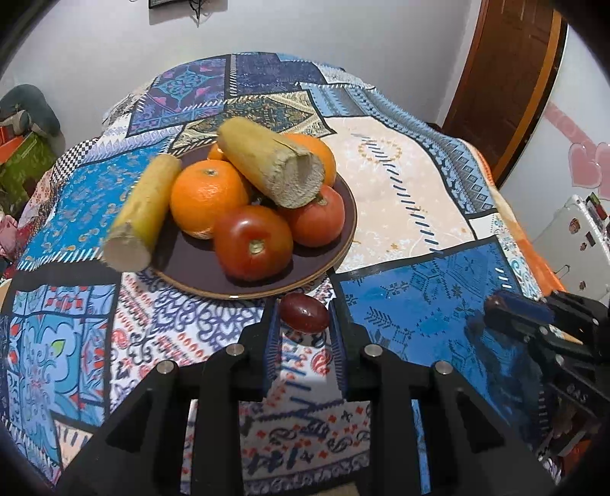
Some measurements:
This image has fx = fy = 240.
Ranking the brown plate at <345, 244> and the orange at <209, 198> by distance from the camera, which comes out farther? The brown plate
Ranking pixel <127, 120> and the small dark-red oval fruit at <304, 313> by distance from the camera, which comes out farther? Pixel <127, 120>
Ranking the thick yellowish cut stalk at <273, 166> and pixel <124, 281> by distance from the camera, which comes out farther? Pixel <124, 281>
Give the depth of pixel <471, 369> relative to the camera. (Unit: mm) 128 mm
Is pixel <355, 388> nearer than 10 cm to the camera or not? Yes
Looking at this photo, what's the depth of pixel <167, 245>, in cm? 15.5 cm
